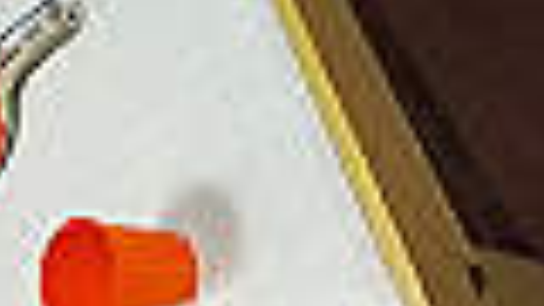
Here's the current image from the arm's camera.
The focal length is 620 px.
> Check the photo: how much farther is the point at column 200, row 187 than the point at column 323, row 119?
Relative to the point at column 323, row 119, the point at column 200, row 187 is further back by 0.064 metres.
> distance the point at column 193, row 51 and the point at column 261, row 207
The real-world distance between the point at column 193, row 51 and the point at column 261, row 207 is approximately 0.126 metres.
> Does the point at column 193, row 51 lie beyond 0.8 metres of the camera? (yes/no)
no
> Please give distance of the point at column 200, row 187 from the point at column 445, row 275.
Measured in 3D, the distance from the point at column 200, row 187 to the point at column 445, row 275 is 0.165 metres.
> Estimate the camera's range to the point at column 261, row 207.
The point at column 261, row 207 appears at a camera distance of 0.391 metres.
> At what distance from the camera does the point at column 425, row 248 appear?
Seen from the camera, the point at column 425, row 248 lies at a depth of 0.353 metres.
